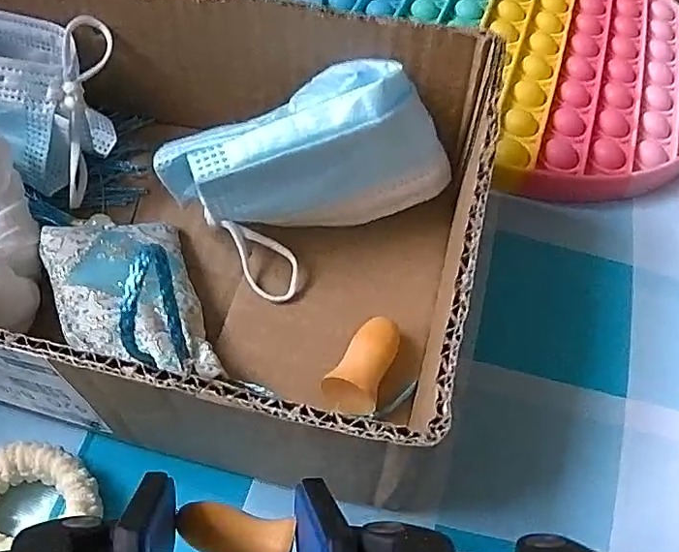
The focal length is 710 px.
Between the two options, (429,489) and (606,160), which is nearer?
(429,489)

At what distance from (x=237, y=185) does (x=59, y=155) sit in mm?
71

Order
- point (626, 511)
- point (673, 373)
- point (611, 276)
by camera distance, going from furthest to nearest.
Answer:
point (611, 276) > point (673, 373) > point (626, 511)

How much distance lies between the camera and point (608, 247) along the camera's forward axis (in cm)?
26.2

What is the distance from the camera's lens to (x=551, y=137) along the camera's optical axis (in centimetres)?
28.1

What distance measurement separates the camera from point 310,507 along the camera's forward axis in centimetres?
11.8

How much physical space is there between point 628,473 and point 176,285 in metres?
0.156

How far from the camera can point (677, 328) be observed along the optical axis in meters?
0.243

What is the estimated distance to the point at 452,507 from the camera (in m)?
0.204

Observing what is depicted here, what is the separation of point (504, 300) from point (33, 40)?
190 millimetres

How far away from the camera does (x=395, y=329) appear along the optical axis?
215mm

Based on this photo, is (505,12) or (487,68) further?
(505,12)

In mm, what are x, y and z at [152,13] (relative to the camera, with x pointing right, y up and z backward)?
(-62, 93, -234)

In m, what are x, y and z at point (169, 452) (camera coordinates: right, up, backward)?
(-0.049, -0.052, -0.204)

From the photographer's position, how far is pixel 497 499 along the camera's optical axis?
0.676 ft

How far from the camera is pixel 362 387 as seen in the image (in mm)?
199

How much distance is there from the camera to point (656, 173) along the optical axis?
0.887 feet

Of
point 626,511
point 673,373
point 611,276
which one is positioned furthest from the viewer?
point 611,276

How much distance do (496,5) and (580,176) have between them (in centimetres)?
11.3

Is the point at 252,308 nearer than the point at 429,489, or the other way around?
the point at 429,489

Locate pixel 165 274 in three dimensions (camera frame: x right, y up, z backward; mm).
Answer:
(-54, 1, -221)

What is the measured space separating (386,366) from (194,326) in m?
0.059
